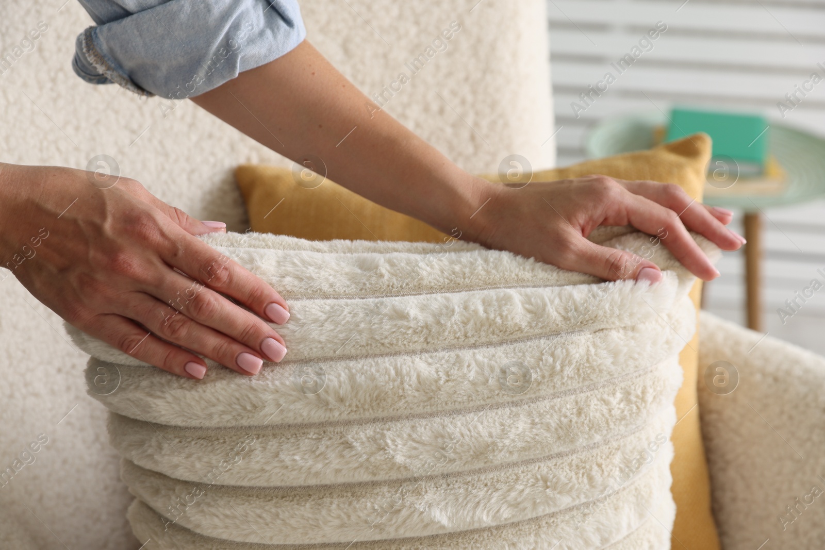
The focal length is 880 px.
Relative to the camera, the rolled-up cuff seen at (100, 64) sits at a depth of nineteen inches.
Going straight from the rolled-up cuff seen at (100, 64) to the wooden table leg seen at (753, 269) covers thirty-nine inches.
